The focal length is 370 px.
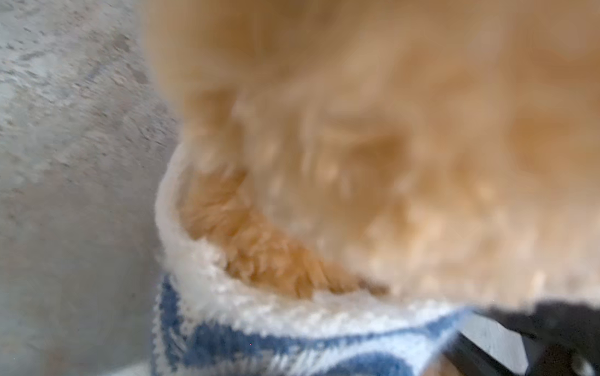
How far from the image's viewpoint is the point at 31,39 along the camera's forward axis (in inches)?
4.06

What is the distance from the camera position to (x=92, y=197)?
0.113 metres

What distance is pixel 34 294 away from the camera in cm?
9.8

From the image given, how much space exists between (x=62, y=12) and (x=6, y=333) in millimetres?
94

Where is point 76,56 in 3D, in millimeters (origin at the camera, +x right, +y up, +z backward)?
(-76, 42, -114)

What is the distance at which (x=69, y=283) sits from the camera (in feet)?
0.347

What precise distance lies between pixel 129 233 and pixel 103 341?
0.107 feet

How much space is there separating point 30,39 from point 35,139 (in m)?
0.030

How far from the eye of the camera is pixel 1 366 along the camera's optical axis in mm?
91

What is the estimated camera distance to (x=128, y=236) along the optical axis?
122mm

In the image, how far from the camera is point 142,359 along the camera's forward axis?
0.122 m

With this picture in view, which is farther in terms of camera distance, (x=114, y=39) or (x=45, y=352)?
(x=114, y=39)

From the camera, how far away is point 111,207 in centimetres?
11.8

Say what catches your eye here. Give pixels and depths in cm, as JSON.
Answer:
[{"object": "striped knit", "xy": [287, 366], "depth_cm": 6.9}]

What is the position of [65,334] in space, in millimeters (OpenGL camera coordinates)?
(-71, -41, -104)

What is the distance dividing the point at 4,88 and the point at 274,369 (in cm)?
10.5

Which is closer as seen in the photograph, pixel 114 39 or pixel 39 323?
pixel 39 323
